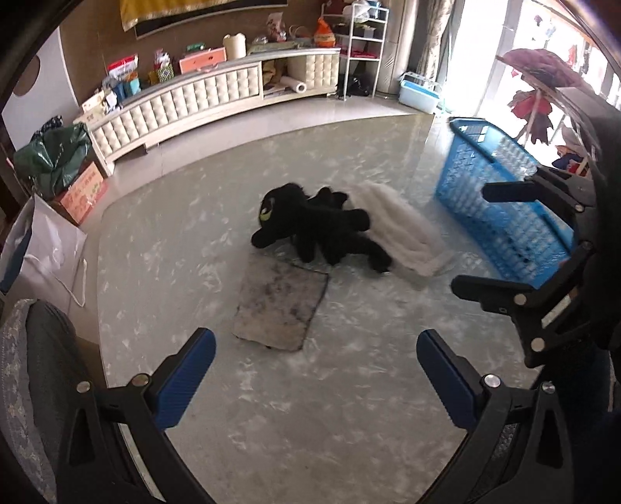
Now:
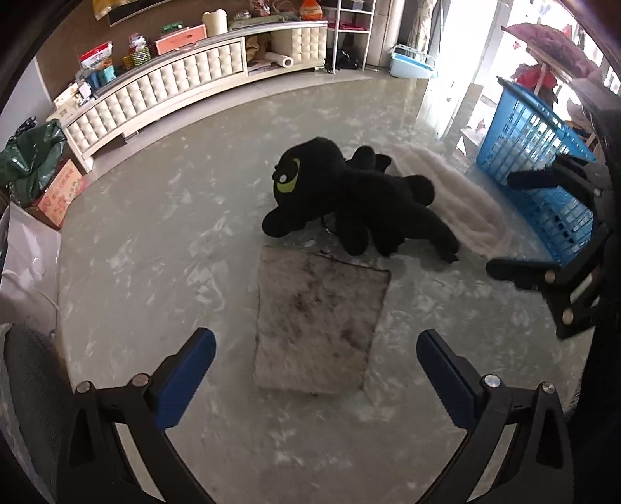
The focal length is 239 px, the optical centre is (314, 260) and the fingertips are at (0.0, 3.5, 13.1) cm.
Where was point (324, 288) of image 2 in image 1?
[284, 282]
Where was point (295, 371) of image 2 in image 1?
[258, 329]
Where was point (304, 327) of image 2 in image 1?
[268, 304]
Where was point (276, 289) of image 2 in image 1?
[254, 280]
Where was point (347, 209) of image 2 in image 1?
[302, 233]
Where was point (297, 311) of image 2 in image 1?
[265, 294]
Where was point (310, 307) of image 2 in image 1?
[273, 293]
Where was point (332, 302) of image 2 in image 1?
[288, 291]
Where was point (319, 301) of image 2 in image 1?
[280, 290]
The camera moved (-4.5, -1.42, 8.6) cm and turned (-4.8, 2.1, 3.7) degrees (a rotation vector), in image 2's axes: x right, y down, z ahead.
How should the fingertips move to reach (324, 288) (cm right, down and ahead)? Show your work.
Same point in image 1: (284, 282)
Lens distortion: small
Corrected for the turn = (284, 282) rotated by (4.8, -2.1, -3.7) degrees = (276, 264)
Shift in x = 276 - 324 = -48 px
Pixels from centre = 276 - 314 = -38 px
Depth = (focal length * move right - pixels from centre * move ahead) / shift = (239 * (-4.5) - (-38) * 8.6) / (-48) = (-1075.5 - (-326.8)) / (-48) = -748.7 / (-48) = 15.6 cm
Right of the camera = (x - centre x) * depth / focal length = (324 - 314) * 15.6 / 239 = 0.7 cm
Down from the camera = (y - centre y) * depth / focal length = (288 - 260) * 15.6 / 239 = 1.8 cm
From the fingertips = (right, down, depth) - fingertips = (0.7, 1.8, 15.6) - (0.0, 3.5, 13.1) = (0.7, -1.7, 2.5) cm
Between the fingers? no
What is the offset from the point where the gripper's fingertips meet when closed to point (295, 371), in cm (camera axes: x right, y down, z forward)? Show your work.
Same point in image 1: (258, 329)
Lens distortion: small
Corrected for the turn = (258, 329) rotated by (4.8, -2.1, -3.7) degrees = (254, 312)
Shift in y = 312 - 371 = -59 px
Pixels from centre = 312 - 260 = 52 px
Depth = (focal length * move down - pixels from centre * move ahead) / shift = (239 * (-1.42) - 52 * 8.6) / (-59) = (-339.38 - 447.2) / (-59) = -786.58 / (-59) = 13.3 cm
Right of the camera ≈ -1.1 cm
Down from the camera ≈ 6.7 cm
From the fingertips = (right, down, depth) - fingertips = (-1.1, 6.7, 13.3) - (0.0, 3.5, 13.1) = (-1.1, 3.2, 0.2) cm
Between the fingers? no
